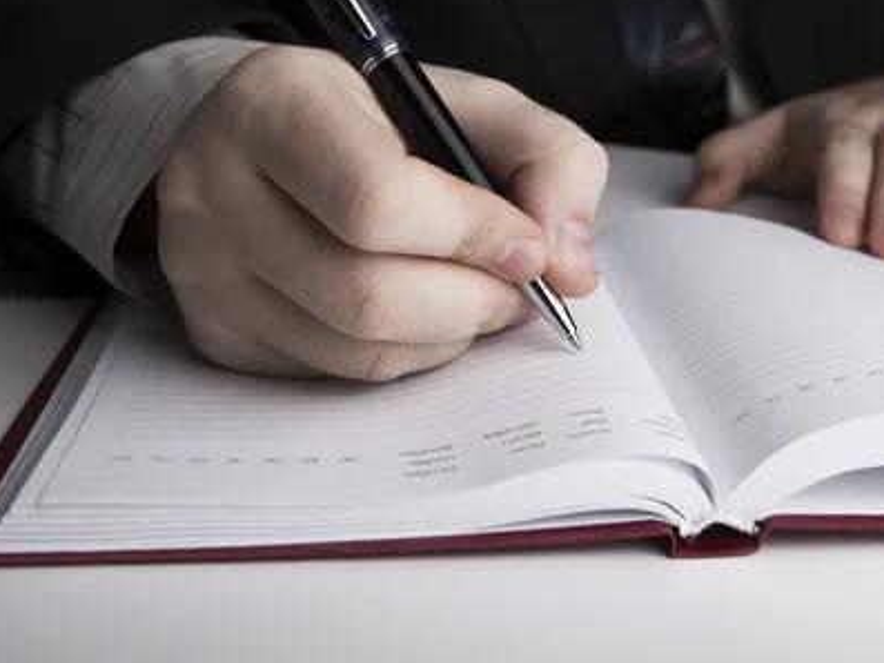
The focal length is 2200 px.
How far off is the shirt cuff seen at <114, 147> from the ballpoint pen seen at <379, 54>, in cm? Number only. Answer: 8.4
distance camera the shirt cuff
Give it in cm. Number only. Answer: 52.5
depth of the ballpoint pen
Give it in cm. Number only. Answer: 47.8
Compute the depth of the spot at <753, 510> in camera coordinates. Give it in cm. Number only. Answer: 43.4
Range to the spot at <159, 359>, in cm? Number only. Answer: 49.9
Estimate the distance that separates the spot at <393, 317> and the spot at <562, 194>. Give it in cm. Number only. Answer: 4.9
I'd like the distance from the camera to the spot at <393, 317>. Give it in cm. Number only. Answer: 45.6
